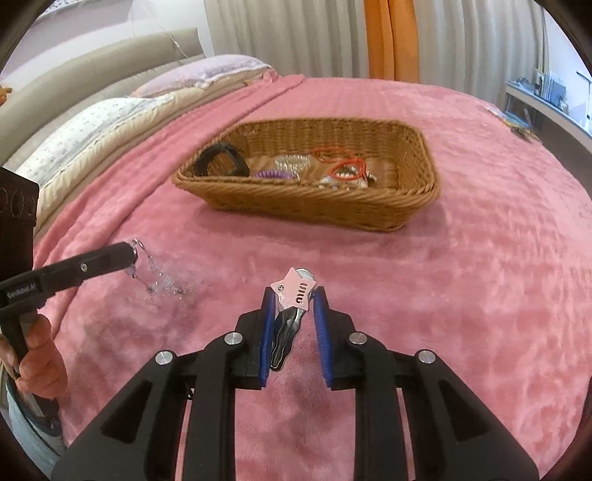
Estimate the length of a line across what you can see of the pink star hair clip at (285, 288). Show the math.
Real span ~ 2.4 cm
Edge pixels: (270, 287), (314, 290)
Apparent span = sqrt((314 - 270)**2 + (290 - 287)**2) = 44 px
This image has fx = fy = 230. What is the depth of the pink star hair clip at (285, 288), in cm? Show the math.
Depth = focal length * real span / apparent span = 230 * 2.4 / 44 = 12.5 cm
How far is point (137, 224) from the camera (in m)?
0.28
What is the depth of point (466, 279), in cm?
15.7
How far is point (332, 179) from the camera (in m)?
0.24
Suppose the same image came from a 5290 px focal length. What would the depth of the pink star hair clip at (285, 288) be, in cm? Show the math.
Depth = focal length * real span / apparent span = 5290 * 2.4 / 44 = 288.5 cm
